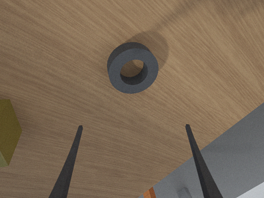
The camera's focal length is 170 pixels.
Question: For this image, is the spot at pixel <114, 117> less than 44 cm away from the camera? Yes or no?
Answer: yes

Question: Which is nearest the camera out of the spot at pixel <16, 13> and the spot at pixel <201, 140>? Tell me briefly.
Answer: The nearer one is the spot at pixel <16, 13>.

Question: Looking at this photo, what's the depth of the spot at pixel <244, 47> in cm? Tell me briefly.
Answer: Its depth is about 22.3 cm.

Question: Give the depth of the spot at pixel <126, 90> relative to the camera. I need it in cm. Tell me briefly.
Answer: Approximately 19.9 cm.

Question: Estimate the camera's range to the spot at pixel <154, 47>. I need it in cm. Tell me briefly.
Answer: The spot at pixel <154, 47> sits about 19.4 cm away.

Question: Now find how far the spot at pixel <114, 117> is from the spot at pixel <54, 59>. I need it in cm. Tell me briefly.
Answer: Best guess: 11.4 cm.

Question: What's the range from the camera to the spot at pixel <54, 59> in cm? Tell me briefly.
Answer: 17.7 cm.

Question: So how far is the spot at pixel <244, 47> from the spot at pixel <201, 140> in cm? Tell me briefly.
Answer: Close to 19.0 cm.

